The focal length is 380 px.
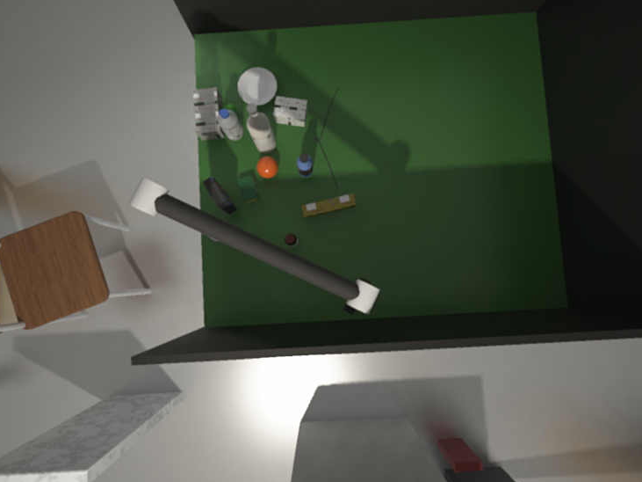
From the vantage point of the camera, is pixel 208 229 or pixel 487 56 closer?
pixel 208 229

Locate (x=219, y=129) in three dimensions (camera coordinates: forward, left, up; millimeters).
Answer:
(1385, 372, 405)

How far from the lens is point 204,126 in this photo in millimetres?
1386

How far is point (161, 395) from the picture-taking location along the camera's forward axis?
2.030 meters

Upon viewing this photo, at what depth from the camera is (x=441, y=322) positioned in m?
1.175

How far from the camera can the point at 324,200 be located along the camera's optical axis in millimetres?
1392

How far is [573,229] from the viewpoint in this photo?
1347 millimetres

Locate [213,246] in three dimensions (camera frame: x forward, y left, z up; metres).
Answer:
(1.413, 0.402, -0.021)

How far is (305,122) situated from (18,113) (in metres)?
1.927

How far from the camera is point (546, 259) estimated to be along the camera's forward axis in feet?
4.629

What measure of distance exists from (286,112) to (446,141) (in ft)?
2.002

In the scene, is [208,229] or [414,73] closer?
[208,229]

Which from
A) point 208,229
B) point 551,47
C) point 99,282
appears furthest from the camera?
point 99,282

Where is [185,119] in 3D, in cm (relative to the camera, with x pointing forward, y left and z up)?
(222.8, 79.5, 71.4)

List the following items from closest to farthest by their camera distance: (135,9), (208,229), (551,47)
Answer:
(208,229) < (551,47) < (135,9)

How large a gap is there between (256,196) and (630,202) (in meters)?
1.160

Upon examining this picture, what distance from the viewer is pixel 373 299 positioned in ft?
3.111

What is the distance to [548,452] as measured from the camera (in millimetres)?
2049

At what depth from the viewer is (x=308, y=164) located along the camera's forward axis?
51.96 inches

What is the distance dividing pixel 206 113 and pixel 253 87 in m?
0.214

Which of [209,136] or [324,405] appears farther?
[324,405]

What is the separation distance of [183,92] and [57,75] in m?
0.766

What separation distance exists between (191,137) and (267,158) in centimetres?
105.7
